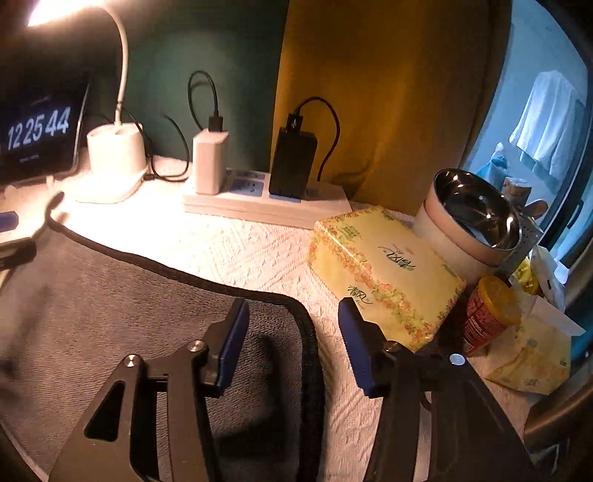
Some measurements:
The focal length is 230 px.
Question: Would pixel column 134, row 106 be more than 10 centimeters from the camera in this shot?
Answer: Yes

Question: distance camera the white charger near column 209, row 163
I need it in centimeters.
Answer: 19.7 centimeters or so.

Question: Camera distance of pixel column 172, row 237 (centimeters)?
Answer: It's 19.2 centimeters away.

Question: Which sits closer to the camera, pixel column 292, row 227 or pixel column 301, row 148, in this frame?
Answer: Going with pixel column 301, row 148.

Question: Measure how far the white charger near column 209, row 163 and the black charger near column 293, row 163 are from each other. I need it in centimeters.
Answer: I'd say 8.1 centimeters.

